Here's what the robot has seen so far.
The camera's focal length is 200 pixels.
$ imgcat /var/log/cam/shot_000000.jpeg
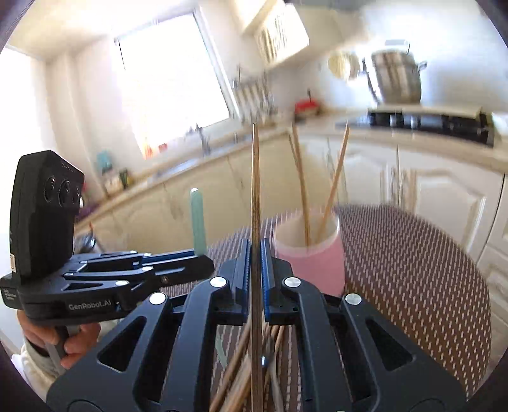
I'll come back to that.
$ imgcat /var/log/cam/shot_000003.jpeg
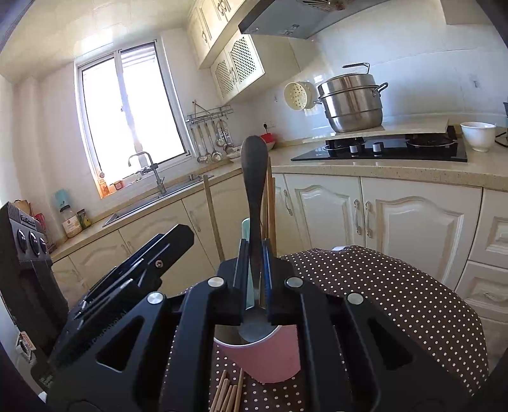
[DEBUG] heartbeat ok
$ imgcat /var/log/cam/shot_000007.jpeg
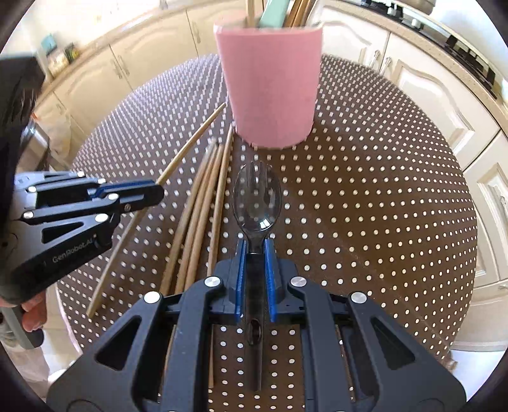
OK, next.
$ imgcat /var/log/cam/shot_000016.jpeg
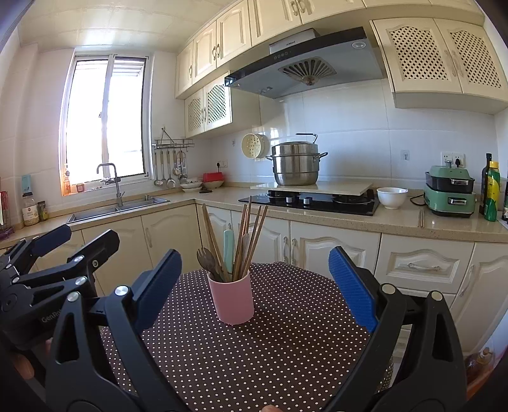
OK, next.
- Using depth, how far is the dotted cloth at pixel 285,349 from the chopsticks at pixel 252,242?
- Close to 9 inches.
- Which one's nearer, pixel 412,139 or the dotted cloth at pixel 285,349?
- The dotted cloth at pixel 285,349, by the look of it.
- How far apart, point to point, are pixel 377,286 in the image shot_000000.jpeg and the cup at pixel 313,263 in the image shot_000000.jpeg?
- 5 inches
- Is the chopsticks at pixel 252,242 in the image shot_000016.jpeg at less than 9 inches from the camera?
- no
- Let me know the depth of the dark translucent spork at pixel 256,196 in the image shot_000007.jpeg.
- Close to 5 inches.
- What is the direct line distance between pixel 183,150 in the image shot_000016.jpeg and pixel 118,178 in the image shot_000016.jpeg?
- About 30 inches.
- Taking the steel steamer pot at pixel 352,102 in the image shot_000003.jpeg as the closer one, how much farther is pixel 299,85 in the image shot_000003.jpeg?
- That's about 21 inches.
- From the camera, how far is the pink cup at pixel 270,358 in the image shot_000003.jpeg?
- About 5 inches from the camera.
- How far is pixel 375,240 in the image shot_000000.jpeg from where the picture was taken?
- That's 11 inches.
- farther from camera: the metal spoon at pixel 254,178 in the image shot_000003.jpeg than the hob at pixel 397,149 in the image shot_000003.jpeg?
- no
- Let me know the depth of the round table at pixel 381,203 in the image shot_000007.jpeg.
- Depth: 6 inches.
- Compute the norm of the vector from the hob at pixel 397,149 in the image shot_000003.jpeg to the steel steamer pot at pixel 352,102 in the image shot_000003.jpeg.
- About 10 inches apart.
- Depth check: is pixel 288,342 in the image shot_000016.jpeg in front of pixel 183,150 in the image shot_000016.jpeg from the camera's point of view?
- yes
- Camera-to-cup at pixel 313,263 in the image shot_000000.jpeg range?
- The cup at pixel 313,263 in the image shot_000000.jpeg sits about 8 inches away.
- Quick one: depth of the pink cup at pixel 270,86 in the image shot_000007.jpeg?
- 4 inches from the camera.
